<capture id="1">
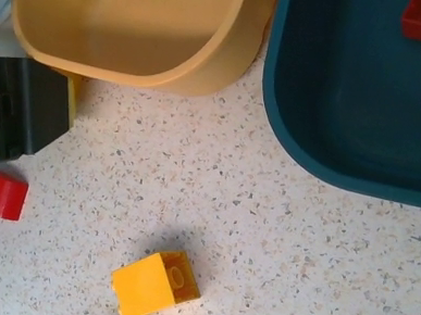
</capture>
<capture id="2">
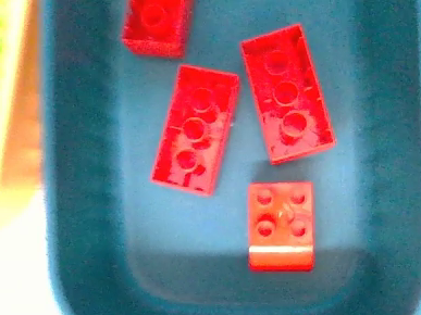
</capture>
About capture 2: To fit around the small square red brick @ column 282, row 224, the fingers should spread 3 centimeters.
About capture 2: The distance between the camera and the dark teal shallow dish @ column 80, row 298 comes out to 20 centimeters.
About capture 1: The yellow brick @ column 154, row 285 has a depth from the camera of 25 centimeters.
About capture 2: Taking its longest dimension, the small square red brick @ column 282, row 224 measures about 4 centimeters.
